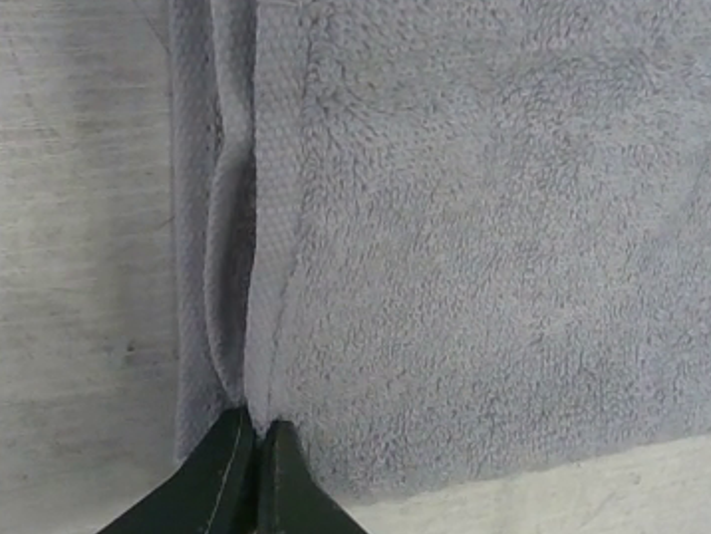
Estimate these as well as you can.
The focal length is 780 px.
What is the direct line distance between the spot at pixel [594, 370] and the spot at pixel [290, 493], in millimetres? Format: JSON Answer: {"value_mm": 105}
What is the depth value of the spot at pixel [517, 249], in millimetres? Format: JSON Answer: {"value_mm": 164}
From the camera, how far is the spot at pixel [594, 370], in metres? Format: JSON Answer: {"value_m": 0.182}
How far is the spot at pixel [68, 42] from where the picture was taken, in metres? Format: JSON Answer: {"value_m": 0.122}
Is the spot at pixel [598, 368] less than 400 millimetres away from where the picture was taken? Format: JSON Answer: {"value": true}
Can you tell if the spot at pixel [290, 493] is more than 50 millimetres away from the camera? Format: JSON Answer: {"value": true}
